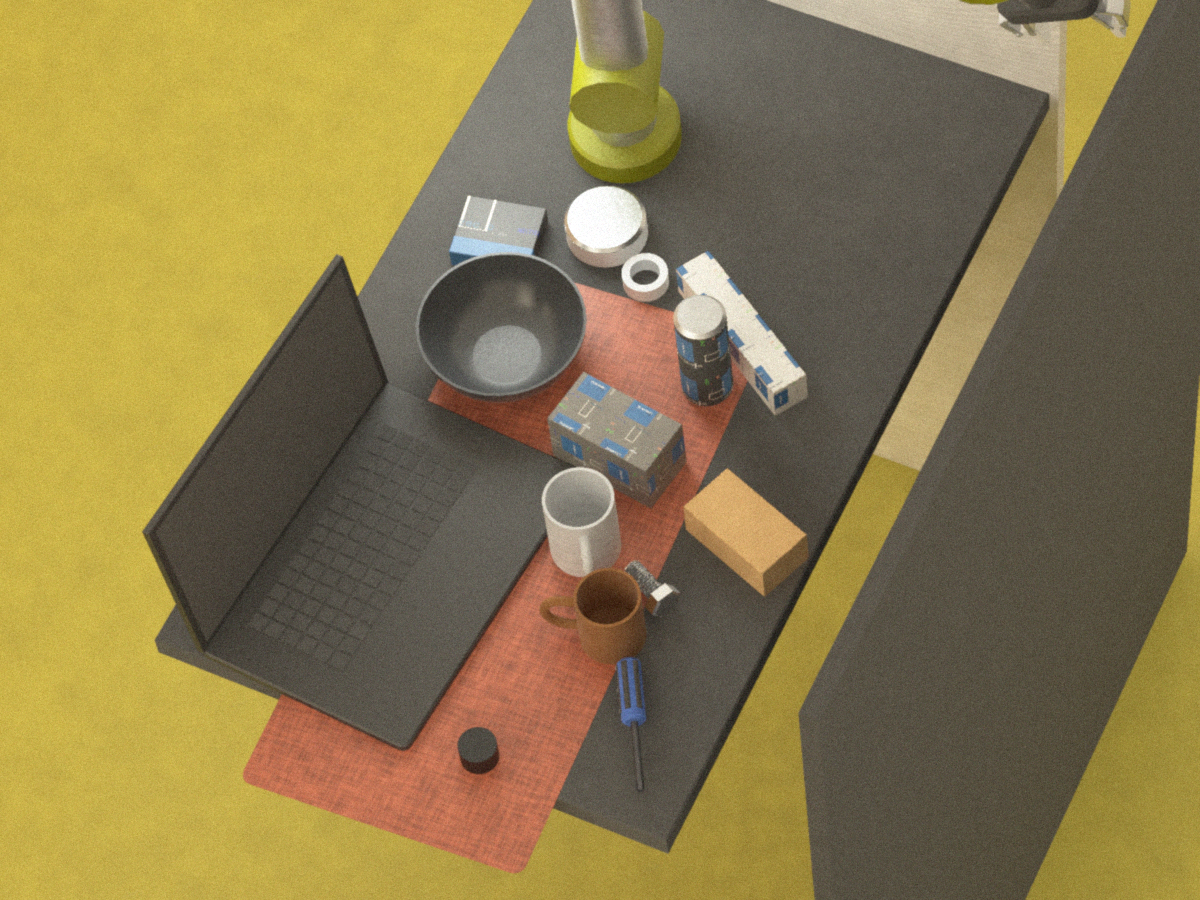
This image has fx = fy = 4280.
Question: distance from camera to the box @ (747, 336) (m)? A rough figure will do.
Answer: Somewhere near 4.3 metres.

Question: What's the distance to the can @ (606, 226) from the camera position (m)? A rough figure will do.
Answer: Approximately 4.4 metres.

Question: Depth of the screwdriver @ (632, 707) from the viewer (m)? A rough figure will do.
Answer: Approximately 4.1 metres.

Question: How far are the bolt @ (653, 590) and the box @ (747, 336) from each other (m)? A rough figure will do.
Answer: roughly 0.3 metres

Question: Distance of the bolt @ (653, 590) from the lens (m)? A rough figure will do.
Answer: It's about 4.2 metres away.

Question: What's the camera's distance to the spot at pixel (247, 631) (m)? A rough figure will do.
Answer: The spot at pixel (247, 631) sits about 4.2 metres away.

